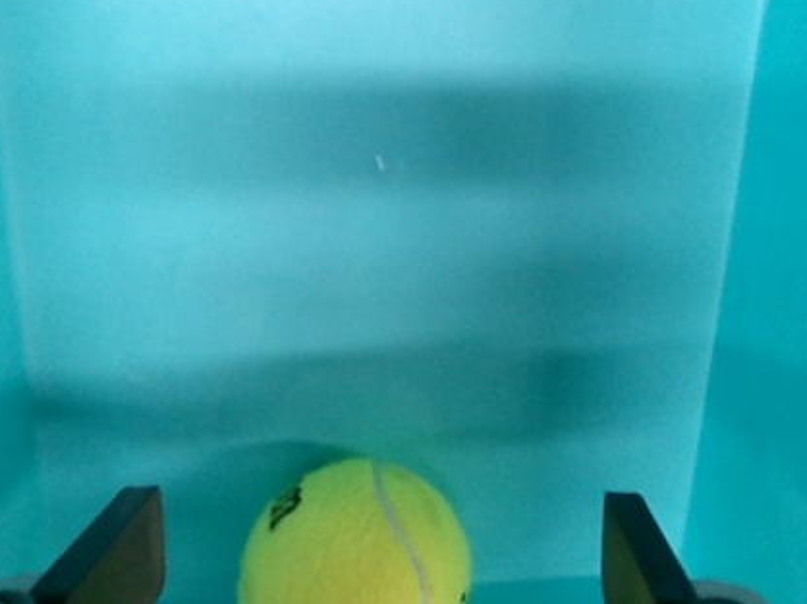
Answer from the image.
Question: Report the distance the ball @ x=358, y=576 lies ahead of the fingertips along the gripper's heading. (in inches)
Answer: 1.1

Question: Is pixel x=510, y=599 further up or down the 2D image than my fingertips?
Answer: down

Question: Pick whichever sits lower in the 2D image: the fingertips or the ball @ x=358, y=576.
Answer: the ball @ x=358, y=576

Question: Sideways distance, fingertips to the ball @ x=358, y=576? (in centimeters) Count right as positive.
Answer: -1.0

